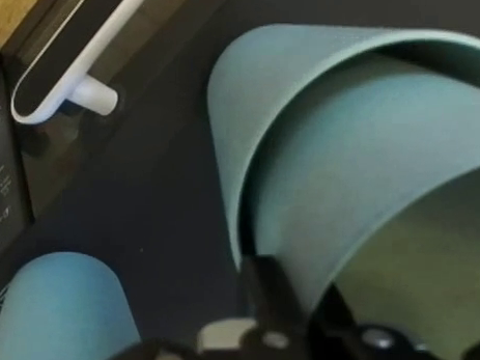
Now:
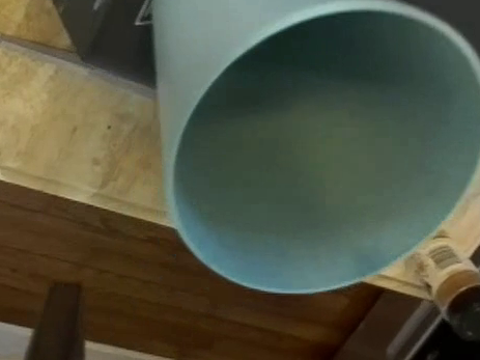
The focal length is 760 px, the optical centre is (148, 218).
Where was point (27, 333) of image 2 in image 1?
out of view
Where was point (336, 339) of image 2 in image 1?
out of view
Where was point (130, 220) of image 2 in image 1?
hidden
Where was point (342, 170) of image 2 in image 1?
out of view
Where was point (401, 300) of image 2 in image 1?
out of view
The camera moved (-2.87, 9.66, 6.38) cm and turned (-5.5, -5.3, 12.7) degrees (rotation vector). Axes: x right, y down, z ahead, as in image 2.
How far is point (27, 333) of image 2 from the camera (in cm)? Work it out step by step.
In image 1: out of view, so can't triangulate
Depth by eye: about 196.3 cm
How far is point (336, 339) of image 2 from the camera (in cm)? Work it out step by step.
In image 1: out of view, so can't triangulate
Depth by eye: about 224.3 cm
